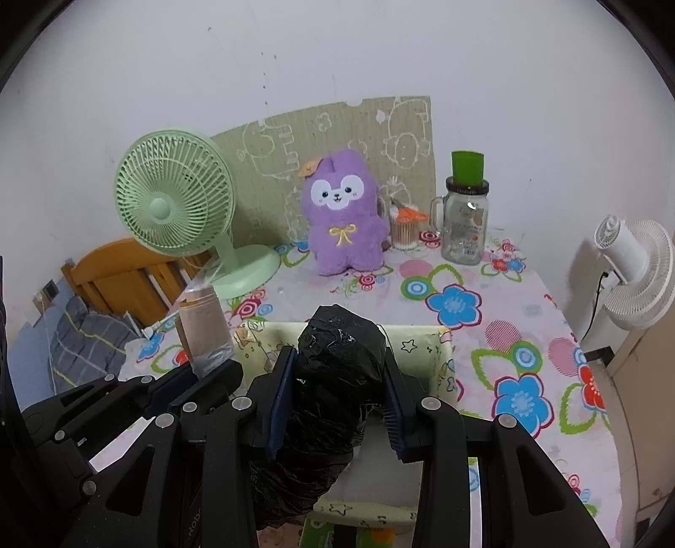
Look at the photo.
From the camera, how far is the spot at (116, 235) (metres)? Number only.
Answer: 0.608
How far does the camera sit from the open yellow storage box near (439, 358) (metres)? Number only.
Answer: 0.190
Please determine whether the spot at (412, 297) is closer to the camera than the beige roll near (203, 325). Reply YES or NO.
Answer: NO.
